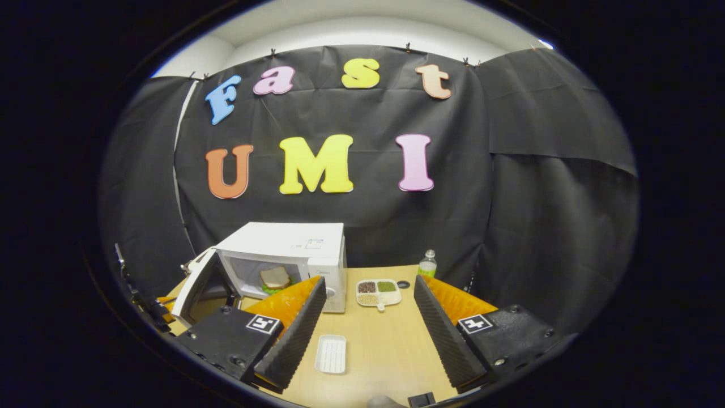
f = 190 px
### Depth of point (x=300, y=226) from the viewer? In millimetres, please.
664 millimetres

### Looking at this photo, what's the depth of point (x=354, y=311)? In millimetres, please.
497 millimetres

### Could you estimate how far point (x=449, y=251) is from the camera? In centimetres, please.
89.3 centimetres

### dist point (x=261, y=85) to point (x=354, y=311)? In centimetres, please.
119.8 centimetres

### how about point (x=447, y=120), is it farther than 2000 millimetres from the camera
no

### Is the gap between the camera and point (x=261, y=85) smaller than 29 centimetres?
no

